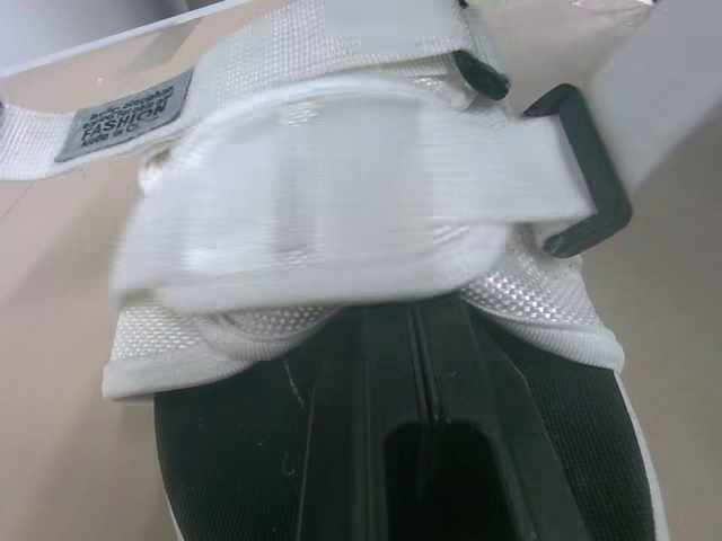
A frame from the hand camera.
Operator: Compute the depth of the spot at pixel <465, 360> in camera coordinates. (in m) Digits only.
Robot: 0.065
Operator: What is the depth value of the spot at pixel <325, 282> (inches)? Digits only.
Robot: 2.8
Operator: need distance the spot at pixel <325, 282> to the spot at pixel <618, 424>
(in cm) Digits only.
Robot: 5.8
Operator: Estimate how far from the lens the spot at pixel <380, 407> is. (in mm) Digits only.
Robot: 58
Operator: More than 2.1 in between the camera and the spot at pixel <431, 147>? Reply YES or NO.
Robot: YES
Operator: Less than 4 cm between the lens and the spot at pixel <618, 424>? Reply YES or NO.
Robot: NO
